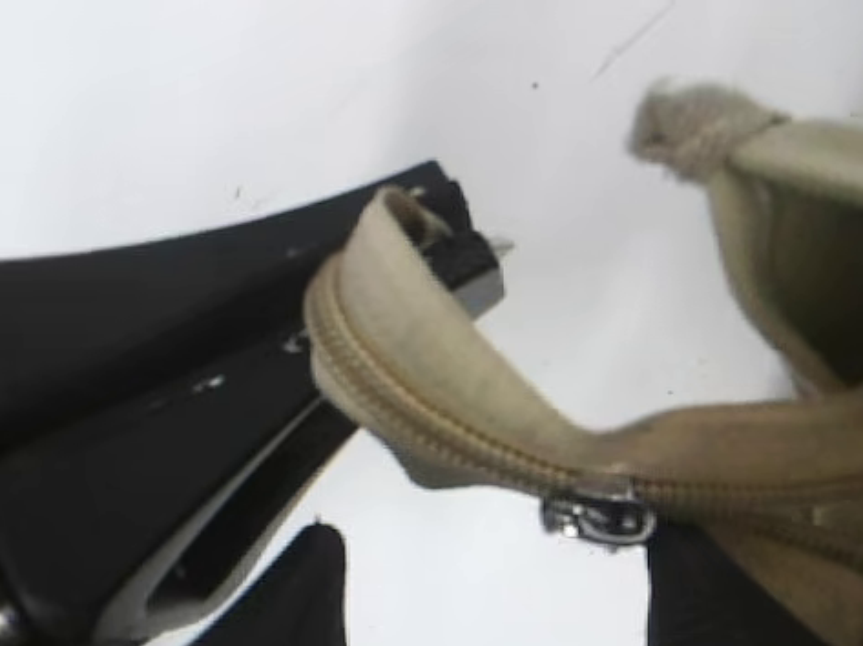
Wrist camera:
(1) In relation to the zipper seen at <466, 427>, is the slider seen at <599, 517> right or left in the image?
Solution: right
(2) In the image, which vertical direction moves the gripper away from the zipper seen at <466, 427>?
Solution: down
